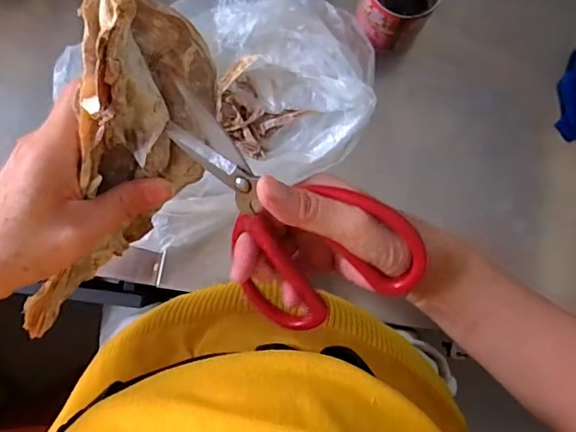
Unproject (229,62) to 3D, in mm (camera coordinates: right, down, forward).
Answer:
(-50, -132, 401)

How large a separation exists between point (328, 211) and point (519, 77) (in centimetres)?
30.8

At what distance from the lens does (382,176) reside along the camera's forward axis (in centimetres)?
44.6

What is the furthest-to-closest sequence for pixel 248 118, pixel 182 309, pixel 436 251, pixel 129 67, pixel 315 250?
1. pixel 248 118
2. pixel 182 309
3. pixel 315 250
4. pixel 436 251
5. pixel 129 67

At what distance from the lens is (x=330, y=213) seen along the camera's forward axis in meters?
0.241

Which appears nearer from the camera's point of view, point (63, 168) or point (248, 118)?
point (63, 168)

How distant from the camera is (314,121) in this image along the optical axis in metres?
0.414

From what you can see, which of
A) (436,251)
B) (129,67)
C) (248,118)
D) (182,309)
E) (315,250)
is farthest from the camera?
(248,118)

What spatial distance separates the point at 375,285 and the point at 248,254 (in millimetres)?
75

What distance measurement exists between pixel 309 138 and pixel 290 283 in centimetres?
16.9

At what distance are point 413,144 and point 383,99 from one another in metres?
0.054

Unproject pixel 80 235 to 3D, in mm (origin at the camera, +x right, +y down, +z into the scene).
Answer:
(-108, 10, 256)

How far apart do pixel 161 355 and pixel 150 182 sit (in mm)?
120

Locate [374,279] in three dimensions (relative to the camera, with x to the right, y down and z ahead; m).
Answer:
(0.049, 0.035, 0.263)

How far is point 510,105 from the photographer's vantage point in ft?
1.411

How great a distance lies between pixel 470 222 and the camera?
428 mm

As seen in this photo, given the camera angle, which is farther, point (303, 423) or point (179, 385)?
point (179, 385)

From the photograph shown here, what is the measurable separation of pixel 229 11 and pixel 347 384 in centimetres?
30.3

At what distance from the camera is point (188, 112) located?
0.268 m

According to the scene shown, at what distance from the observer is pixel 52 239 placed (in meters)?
0.248

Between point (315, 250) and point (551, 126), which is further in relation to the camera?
point (551, 126)

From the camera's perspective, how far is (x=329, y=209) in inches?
9.50

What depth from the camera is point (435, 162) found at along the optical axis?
43.5cm
